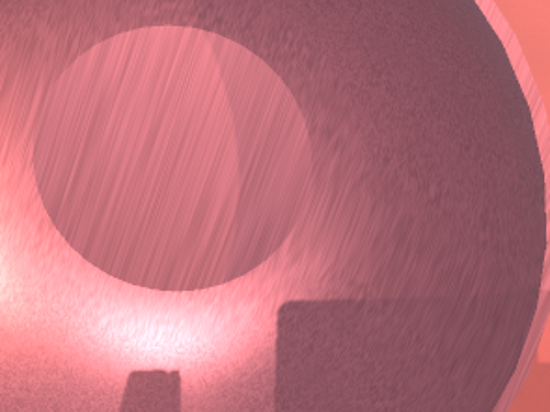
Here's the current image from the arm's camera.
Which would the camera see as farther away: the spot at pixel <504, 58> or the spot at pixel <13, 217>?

The spot at pixel <13, 217>

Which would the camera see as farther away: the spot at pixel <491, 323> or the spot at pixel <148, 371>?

The spot at pixel <148, 371>

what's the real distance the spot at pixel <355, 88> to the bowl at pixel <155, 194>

0.058 meters

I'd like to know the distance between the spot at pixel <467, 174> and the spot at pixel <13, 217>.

0.115 meters

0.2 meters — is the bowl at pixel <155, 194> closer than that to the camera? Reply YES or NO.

NO

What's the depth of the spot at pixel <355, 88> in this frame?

0.287 meters

